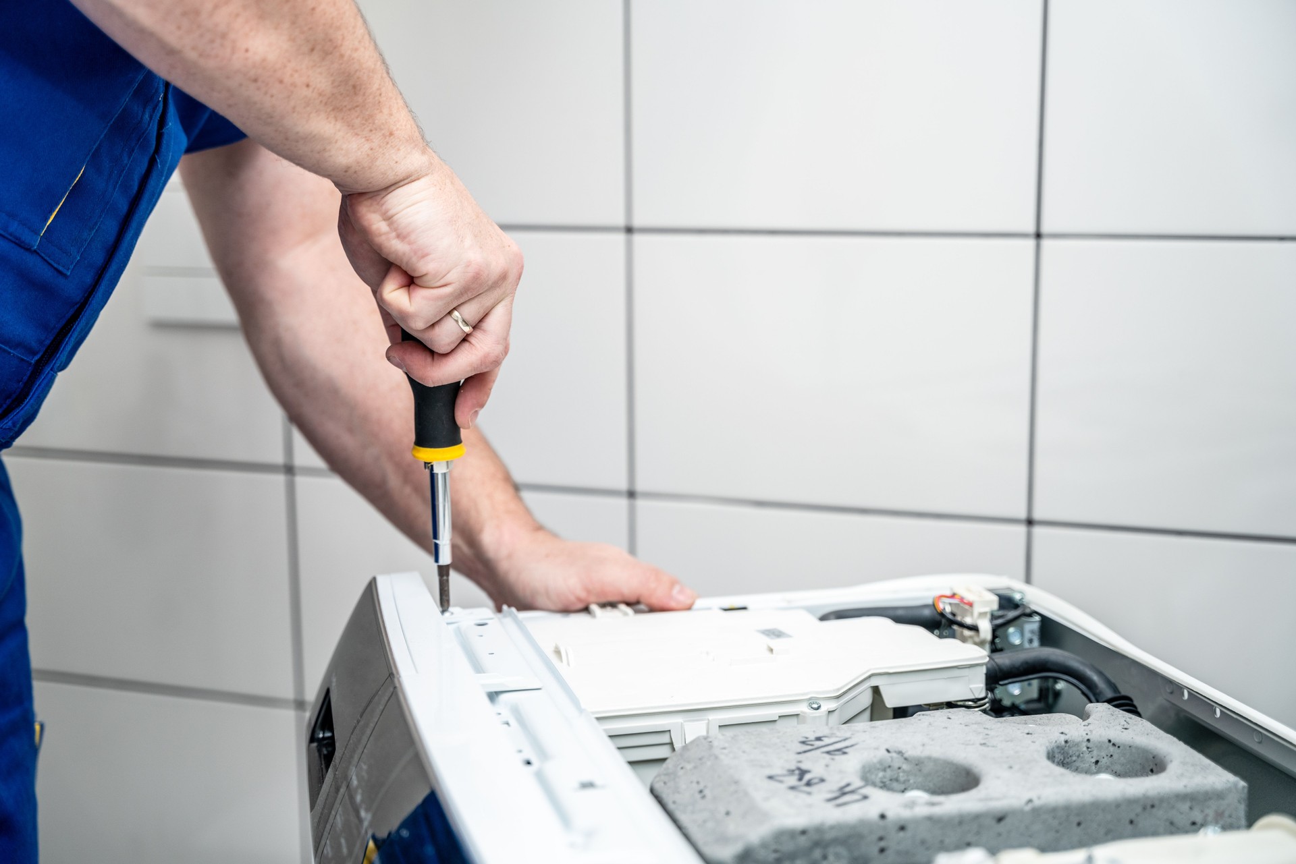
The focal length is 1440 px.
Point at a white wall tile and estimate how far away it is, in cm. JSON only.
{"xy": [836, 372], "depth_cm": 118.3}
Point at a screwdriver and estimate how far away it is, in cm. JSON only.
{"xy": [437, 460], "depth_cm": 83.7}
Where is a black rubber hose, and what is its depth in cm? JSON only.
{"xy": [1056, 670], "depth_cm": 81.8}
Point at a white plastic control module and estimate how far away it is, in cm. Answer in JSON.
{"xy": [744, 672], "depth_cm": 76.1}
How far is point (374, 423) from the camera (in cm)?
103.6
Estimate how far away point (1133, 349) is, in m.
1.096
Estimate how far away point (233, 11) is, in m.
0.655
